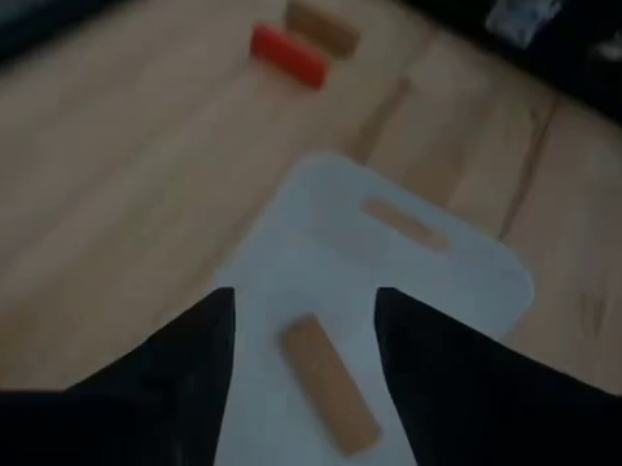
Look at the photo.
<question>Is the arm lined up on the red block, give or take 5 cm? Yes or no?</question>
<answer>No.</answer>
